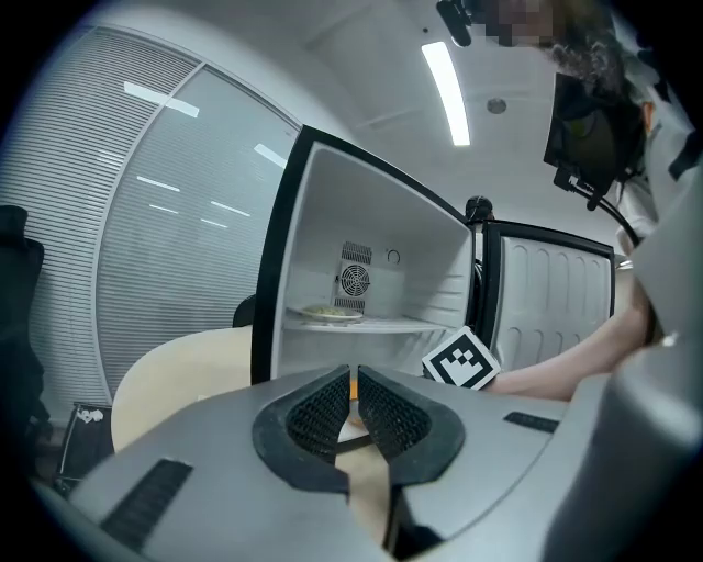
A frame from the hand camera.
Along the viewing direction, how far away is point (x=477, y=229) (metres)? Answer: Roughly 0.32 m.
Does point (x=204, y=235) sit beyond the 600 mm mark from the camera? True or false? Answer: True.
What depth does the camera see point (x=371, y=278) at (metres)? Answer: Roughly 0.45 m.
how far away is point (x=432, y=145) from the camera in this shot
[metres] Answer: Roughly 2.06 m.
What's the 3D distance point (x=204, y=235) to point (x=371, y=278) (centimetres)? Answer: Roughly 103 cm.
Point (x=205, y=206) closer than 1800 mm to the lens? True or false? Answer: True.
